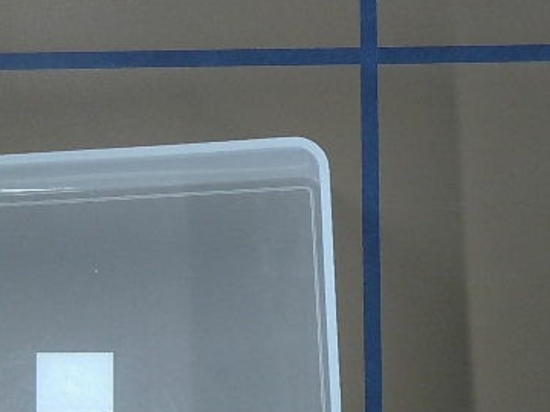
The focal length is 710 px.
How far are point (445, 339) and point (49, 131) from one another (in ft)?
0.843

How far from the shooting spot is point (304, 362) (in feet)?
1.332

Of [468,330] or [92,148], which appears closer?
[468,330]

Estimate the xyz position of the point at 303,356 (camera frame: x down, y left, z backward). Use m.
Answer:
(0.086, -0.016, -0.406)

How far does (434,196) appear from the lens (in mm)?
398

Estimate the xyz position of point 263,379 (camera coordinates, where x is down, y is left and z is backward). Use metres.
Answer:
(0.099, 0.006, -0.409)

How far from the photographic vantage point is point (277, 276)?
409 millimetres

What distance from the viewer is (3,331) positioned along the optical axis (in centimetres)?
43.0

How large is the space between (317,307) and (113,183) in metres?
0.137

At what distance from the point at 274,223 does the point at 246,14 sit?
0.121m

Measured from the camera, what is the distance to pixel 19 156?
0.431m

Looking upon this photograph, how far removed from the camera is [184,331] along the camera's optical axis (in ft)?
1.363

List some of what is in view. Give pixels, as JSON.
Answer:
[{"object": "empty clear plastic box", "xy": [101, 356]}]

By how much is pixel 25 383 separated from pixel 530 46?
0.348 m

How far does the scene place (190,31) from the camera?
418 mm

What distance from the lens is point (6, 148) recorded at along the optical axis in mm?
432

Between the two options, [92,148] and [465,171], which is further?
[92,148]
